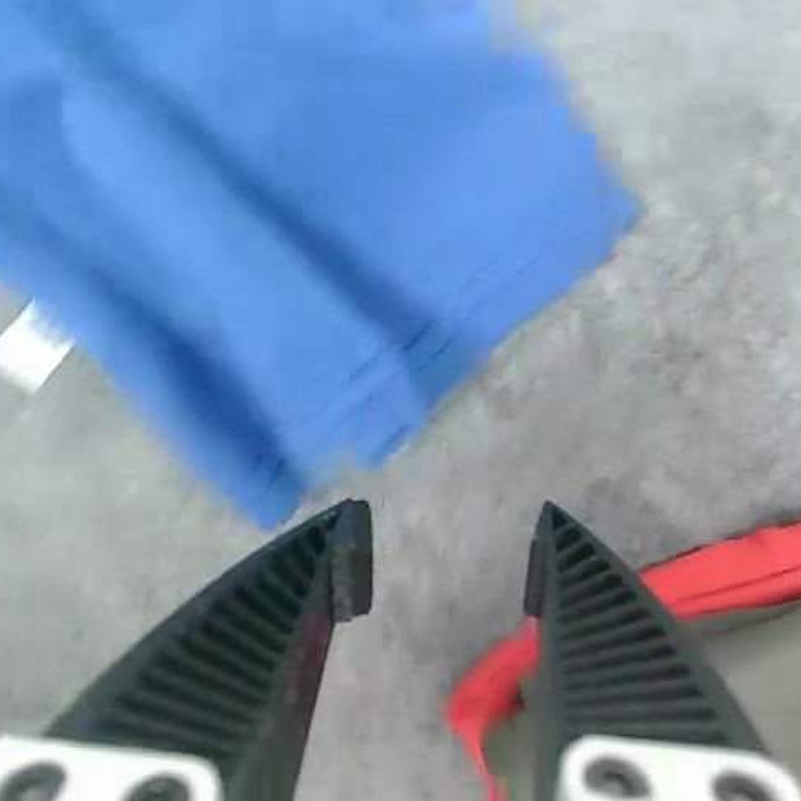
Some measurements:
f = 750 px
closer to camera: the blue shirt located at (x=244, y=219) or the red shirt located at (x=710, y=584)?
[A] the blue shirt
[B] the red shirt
A
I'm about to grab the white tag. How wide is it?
1.9 cm
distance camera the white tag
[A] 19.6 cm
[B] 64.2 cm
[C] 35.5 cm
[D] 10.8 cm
A
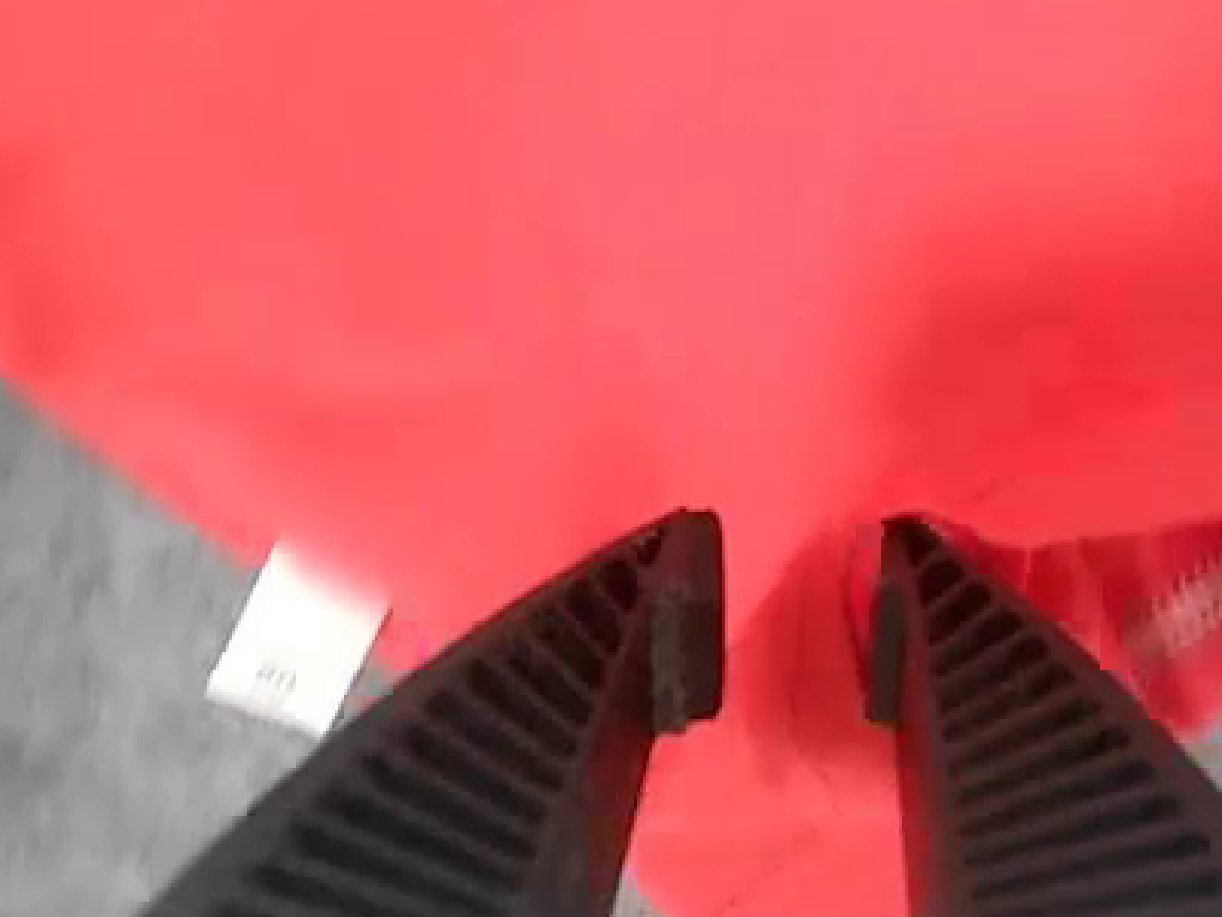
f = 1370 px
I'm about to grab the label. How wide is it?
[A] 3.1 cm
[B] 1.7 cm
B
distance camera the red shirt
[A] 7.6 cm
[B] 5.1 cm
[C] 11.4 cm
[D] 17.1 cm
D
